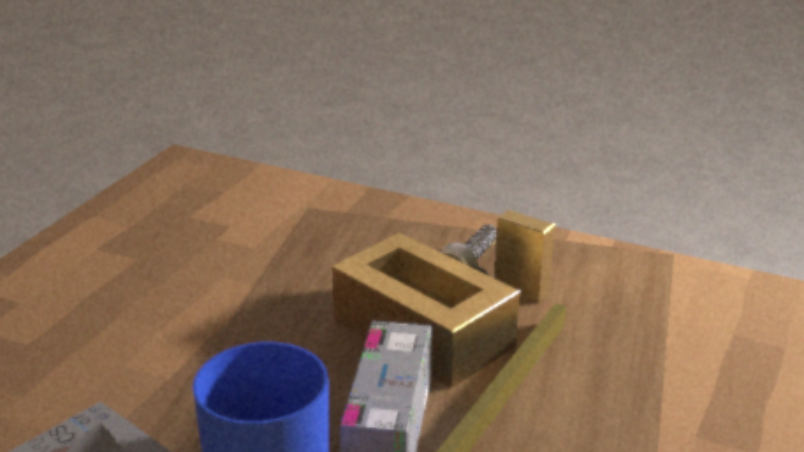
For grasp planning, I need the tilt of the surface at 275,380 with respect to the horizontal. 89 deg
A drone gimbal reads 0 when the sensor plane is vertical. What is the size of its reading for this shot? 29 deg
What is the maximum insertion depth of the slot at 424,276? 0.9 in
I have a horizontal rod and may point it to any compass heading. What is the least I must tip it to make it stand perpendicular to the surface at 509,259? 0 deg
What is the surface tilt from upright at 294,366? 1 deg
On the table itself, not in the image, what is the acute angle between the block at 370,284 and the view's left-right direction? 45 deg
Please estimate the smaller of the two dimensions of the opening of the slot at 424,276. 1.3 in
